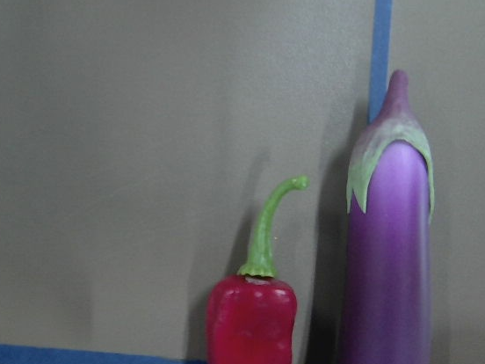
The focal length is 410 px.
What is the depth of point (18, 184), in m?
0.197
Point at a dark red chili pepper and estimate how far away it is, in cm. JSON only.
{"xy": [251, 306], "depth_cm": 17.7}
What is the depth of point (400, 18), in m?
0.226
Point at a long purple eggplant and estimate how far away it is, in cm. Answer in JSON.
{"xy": [384, 337], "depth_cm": 17.9}
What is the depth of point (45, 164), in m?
0.199
